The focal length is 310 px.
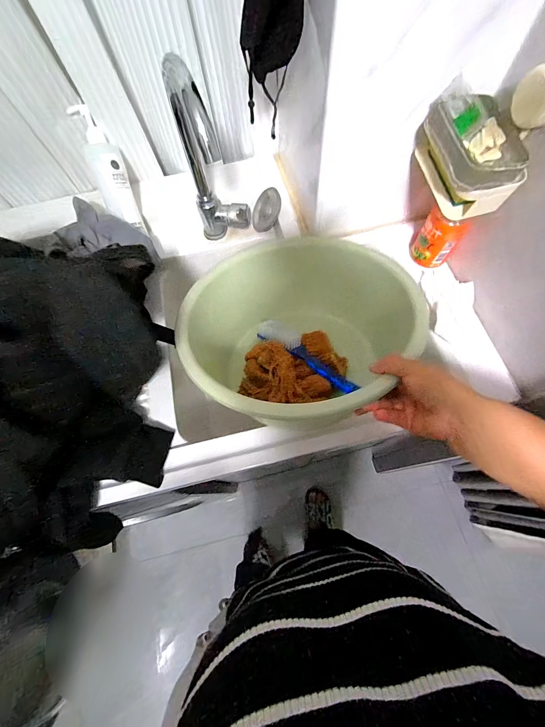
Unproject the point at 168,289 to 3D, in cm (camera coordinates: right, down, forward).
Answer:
(-21.6, -15.4, 65.6)

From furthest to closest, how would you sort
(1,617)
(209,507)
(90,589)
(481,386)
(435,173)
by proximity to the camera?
(209,507), (90,589), (1,617), (481,386), (435,173)

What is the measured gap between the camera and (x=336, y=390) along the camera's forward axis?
48.2 centimetres

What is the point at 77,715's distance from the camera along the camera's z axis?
103.7 centimetres

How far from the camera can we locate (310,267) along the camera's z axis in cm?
58.2

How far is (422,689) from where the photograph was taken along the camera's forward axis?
18.8 cm

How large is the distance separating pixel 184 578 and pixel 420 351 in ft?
4.79

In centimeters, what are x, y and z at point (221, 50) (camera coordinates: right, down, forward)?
(-8.9, -54.4, 54.8)

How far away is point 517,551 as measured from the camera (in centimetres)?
105.3

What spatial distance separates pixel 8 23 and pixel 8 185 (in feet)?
0.89

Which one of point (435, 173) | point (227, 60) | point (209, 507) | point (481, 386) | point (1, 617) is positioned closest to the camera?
point (435, 173)

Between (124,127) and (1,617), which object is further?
(1,617)

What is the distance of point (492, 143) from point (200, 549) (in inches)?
63.46

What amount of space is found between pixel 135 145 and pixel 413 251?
56.5 cm

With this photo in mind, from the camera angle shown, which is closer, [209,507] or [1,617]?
[1,617]

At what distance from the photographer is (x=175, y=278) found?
0.65m

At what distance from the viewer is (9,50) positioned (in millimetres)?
456

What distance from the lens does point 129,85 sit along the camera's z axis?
0.56 metres

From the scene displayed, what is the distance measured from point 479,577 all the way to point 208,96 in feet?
5.32

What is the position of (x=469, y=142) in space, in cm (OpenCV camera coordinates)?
(25.2, -28.3, 40.4)

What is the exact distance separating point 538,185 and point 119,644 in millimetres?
1740

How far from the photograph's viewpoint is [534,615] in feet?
3.28

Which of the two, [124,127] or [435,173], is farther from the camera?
[124,127]
